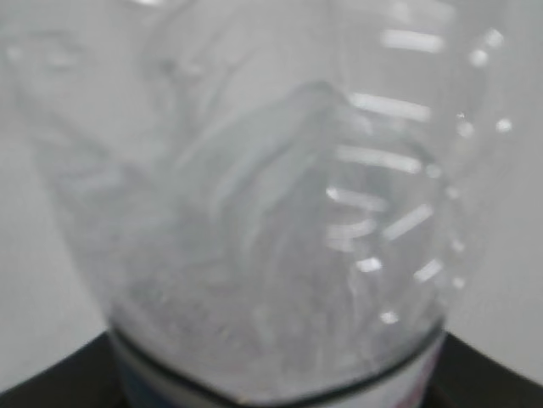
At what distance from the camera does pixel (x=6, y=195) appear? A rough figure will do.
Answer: about 231 mm
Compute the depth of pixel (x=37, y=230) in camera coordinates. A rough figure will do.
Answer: about 247 mm
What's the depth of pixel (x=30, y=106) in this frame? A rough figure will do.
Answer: about 249 mm
